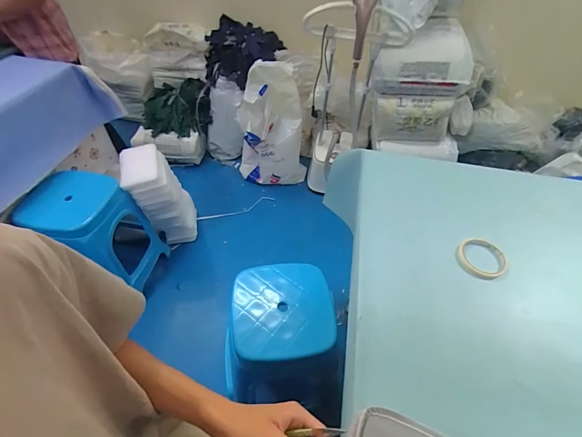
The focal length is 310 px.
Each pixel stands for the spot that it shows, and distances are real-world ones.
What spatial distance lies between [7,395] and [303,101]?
1802mm

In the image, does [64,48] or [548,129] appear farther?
[548,129]

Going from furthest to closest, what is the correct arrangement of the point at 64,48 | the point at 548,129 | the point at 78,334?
the point at 548,129
the point at 64,48
the point at 78,334

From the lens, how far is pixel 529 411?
0.463 meters

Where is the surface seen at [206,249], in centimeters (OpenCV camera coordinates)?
(-41.6, 15.1, 155.3)

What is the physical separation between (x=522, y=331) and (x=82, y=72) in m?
1.522

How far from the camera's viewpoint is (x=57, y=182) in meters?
1.098

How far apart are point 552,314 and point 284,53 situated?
1761 millimetres

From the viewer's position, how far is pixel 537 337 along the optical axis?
530 mm

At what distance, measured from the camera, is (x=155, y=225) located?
4.544ft

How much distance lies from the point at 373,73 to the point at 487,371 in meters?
1.287

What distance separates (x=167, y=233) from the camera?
1.472 meters

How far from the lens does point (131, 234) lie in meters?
1.515

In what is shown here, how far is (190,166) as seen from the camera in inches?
77.48

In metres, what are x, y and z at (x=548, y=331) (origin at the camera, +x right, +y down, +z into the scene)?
(0.440, 0.192, 0.537)

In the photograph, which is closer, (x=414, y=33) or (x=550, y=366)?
(x=550, y=366)

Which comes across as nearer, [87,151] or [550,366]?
[550,366]

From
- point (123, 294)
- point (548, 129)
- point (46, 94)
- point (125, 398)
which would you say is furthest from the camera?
point (548, 129)

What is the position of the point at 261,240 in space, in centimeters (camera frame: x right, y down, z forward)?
(-14.6, 10.8, 155.9)

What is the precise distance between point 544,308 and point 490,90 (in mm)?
1487

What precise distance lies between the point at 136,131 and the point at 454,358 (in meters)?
2.069

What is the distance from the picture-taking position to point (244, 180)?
1.903m

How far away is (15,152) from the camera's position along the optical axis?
1.008 meters
